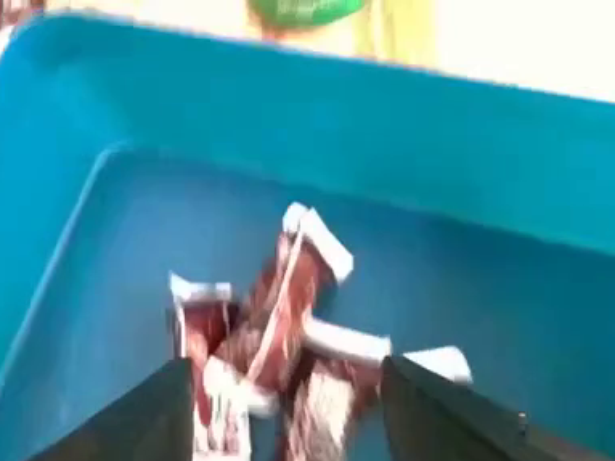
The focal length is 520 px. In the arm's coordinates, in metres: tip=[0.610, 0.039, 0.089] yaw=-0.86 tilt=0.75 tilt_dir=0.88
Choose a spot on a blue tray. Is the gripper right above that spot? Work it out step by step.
Blue tray: pixel (537, 214)
Spot straight below the gripper: (311, 419)
Offset right in the picture ≈ 0.082 m
Offset up in the picture ≈ 0.069 m
Picture right, in the arm's axes = (cos(yaw), sin(yaw)) = (cos(-0.86), sin(-0.86)) = (0.652, -0.758)
Picture up, in the arm's axes = (-sin(yaw), cos(yaw)) = (0.758, 0.652)
Move = offset right × picture right + offset up × picture up = 0.082 × (0.652, -0.758) + 0.069 × (0.758, 0.652) = (0.106, -0.017) m
Goal = tip + move = (0.610, 0.039) + (0.106, -0.017) = (0.716, 0.022) m
Length of the move = √(0.106² + (-0.017)²) = 0.107 m
Lined up (within 0.02 m)? 0.107 ≥ 0.02, so no
